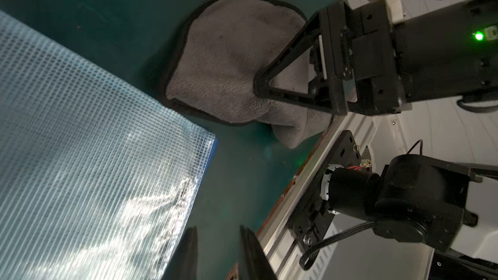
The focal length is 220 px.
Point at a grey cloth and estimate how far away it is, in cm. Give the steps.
Location: (242, 30)
Edges: (240, 123), (286, 7)
Apparent span = √((286 − 240)² + (123 − 7)²) = 125 px
Physical span ≈ 12.8 cm
Depth = focal length × physical span / apparent span = 220 × 12.8 / 125 = 22.5 cm
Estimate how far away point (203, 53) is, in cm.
19.9
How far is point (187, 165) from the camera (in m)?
0.211
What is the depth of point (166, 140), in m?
0.199
